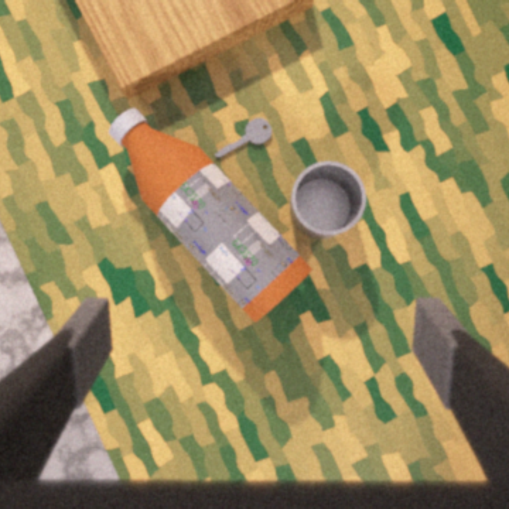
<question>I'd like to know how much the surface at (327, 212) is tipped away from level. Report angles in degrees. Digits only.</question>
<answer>0</answer>
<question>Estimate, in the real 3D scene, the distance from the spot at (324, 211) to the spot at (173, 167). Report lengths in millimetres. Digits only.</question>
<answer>137</answer>
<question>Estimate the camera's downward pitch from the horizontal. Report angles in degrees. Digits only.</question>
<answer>86</answer>
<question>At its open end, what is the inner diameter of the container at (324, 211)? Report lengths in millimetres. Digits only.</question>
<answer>51</answer>
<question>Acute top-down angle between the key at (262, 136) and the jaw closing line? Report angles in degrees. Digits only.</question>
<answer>30</answer>
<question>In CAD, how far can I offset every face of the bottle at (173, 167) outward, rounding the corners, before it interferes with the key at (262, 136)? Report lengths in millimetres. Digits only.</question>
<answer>17</answer>
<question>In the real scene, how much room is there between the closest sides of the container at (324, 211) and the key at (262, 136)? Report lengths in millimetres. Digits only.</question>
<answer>47</answer>
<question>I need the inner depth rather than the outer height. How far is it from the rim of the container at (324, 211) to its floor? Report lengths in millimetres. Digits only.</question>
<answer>49</answer>
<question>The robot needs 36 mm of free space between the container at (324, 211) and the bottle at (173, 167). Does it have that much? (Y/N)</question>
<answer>N</answer>
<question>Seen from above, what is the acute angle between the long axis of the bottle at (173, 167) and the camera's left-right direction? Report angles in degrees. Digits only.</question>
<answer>47</answer>
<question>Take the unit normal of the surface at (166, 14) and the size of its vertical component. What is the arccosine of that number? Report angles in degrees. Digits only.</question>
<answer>0</answer>
